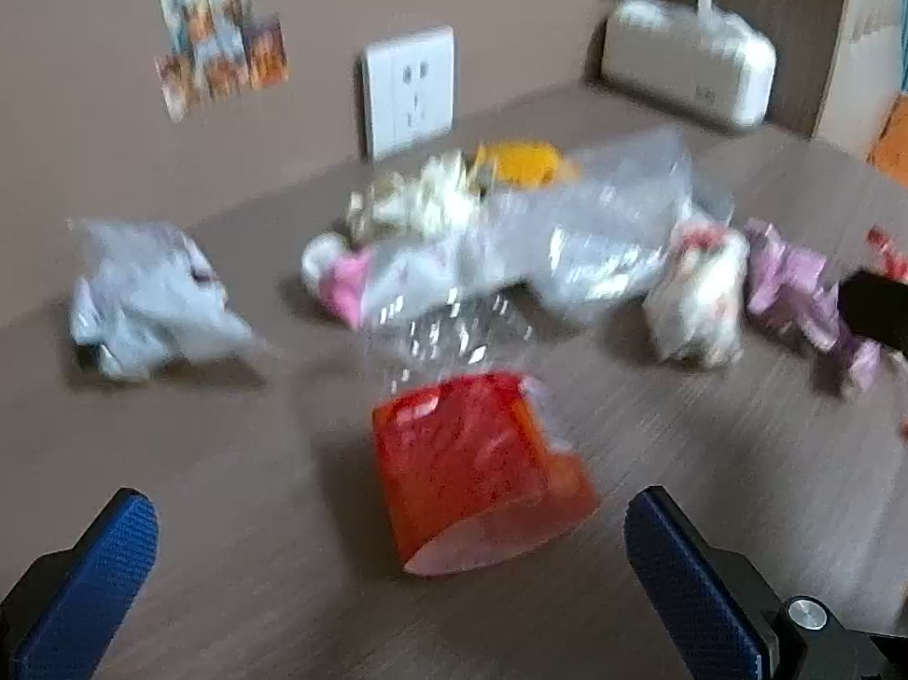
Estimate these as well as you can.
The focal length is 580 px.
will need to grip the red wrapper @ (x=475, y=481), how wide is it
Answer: About 6.6cm.
